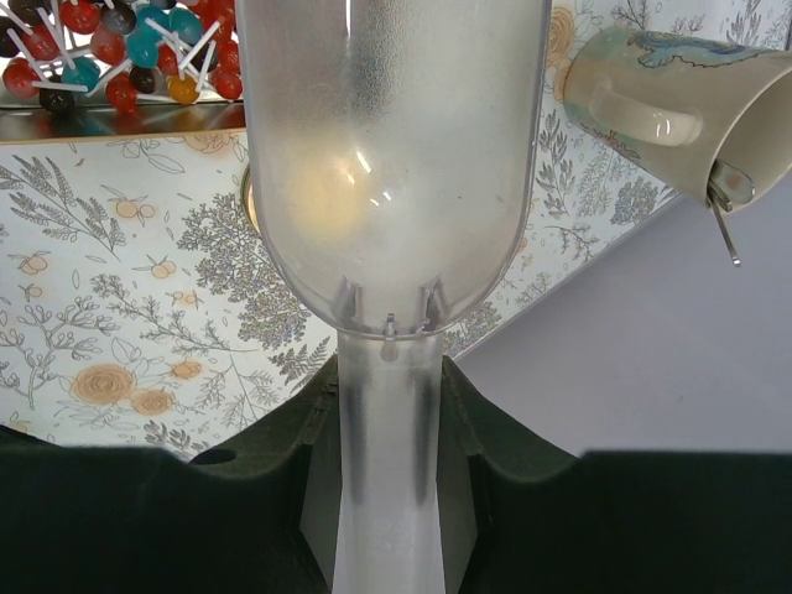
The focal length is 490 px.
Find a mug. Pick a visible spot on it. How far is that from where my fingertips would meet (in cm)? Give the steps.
Where the fingertips would meet: at (391, 365), depth ≈ 14.9 cm
Mug: at (675, 102), depth ≈ 28.1 cm
Forward = object depth - fingertip depth = 28.1 - 14.9 = 13.2 cm
Right of the fingertips ≈ 16.4 cm
Down from the fingertips ≈ -13.6 cm
Straight-line distance = √(forward² + right² + down²) = √(13.2² + 16.4² + (-13.6)²) = 25.1 cm
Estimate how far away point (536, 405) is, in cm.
49.6
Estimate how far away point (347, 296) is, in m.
0.10
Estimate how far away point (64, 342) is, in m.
0.32
